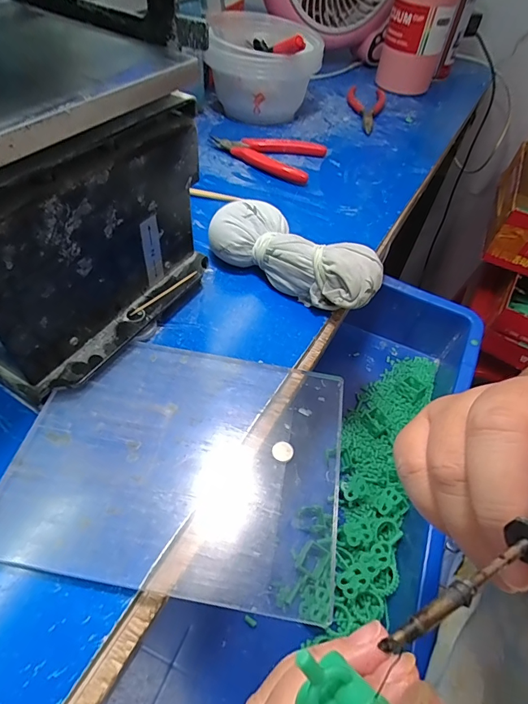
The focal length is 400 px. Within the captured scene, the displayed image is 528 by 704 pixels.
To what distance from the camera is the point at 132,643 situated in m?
0.177

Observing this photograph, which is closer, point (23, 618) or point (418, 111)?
point (23, 618)

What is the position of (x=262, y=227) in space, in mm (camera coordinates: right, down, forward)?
(-1, -94, 308)

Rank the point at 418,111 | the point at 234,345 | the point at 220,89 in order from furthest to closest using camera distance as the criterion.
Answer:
the point at 418,111
the point at 220,89
the point at 234,345

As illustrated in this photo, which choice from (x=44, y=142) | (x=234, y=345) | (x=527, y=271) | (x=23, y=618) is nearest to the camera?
(x=44, y=142)

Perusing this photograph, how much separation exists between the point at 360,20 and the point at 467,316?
48.4cm

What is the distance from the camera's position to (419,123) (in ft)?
1.725

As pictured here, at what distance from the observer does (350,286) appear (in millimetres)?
277

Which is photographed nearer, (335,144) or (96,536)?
(96,536)

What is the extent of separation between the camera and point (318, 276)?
0.283 metres

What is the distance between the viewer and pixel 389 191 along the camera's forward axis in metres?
0.414

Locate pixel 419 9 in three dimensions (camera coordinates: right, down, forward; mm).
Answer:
(189, -416, 492)

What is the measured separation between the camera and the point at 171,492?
20.9 cm

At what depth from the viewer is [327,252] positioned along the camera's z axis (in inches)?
10.89

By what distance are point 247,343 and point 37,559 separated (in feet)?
0.540

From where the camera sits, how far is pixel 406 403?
415 millimetres

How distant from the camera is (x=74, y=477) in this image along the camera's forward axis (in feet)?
0.687

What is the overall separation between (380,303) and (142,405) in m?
0.294

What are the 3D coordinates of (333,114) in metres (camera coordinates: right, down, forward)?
(0.089, -0.303, 0.517)

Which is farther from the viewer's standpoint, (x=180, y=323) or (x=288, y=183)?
(x=288, y=183)

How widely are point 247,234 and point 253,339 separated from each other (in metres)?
0.083

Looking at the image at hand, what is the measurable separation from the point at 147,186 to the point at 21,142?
0.086 meters

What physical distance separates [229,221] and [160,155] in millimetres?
83
